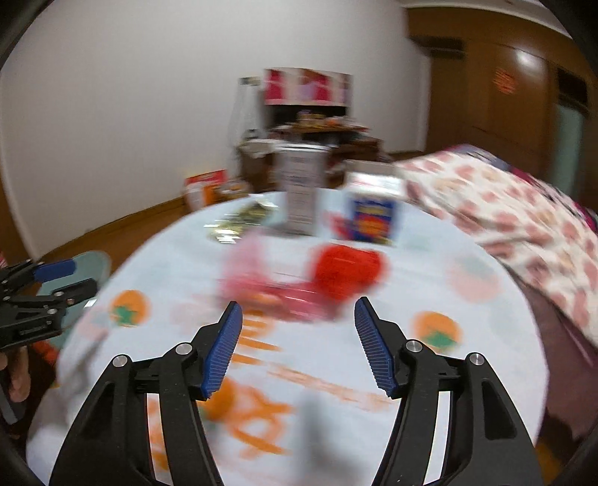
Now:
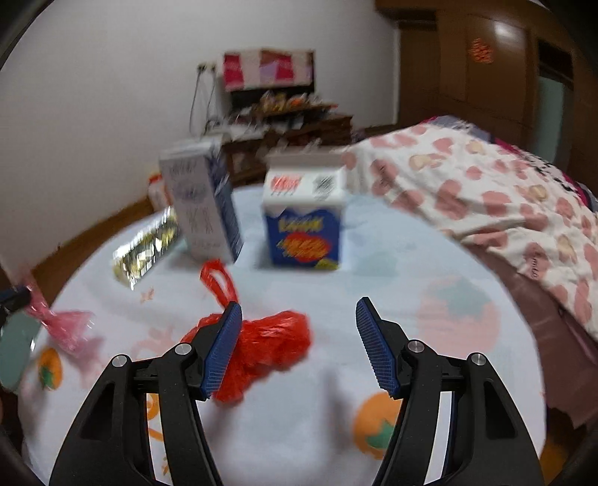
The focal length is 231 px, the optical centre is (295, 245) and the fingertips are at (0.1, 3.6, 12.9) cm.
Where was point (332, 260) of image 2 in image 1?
[388, 237]
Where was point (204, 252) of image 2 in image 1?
[297, 225]
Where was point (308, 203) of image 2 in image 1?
[381, 195]
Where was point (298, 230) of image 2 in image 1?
[372, 214]
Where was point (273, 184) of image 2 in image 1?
[357, 181]
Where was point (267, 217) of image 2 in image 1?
[355, 201]
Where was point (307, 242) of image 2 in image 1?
[375, 223]
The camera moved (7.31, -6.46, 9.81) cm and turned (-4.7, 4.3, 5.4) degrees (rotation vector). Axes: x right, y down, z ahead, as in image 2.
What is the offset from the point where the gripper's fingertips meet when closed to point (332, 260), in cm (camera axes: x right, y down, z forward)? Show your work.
Match in image 1: (388, 237)
Lens distortion: small
Without the rotation = (388, 237) rotated by (4.7, -4.3, -5.4) degrees = (367, 211)
Shift in y = 211 - 260 = -49 px
Pixels from centre = 211 - 245 = -34 px
Depth = (focal length · move down - pixels from centre · move ahead) / shift = (231 · (-6.46) - (-34) · 9.81) / (-49) = (-1492.26 - (-333.54)) / (-49) = -1158.72 / (-49) = 23.6 cm
Right of the camera = (x - centre x) · depth / focal length = (332 - 295) · 23.6 / 231 = 3.8 cm
Down from the camera = (y - centre y) · depth / focal length = (260 - 245) · 23.6 / 231 = 1.5 cm
Offset = (right, down, depth) - fingertips = (3.8, 1.5, 23.6) - (0.1, 3.6, 12.9) = (3.7, -2.1, 10.7) cm
Between the fingers? no
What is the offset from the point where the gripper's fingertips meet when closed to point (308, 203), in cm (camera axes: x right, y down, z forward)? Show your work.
Match in image 1: (381, 195)
Lens distortion: too large to triangulate
Depth by eye ≈ 19.3 cm
Right of the camera = (x - centre x) · depth / focal length = (308 - 295) · 19.3 / 231 = 1.1 cm
Down from the camera = (y - centre y) · depth / focal length = (203 - 245) · 19.3 / 231 = -3.5 cm
Offset = (right, down, depth) - fingertips = (1.1, -3.5, 19.3) - (0.1, 3.6, 12.9) = (1.0, -7.1, 6.4) cm
Between the fingers? no
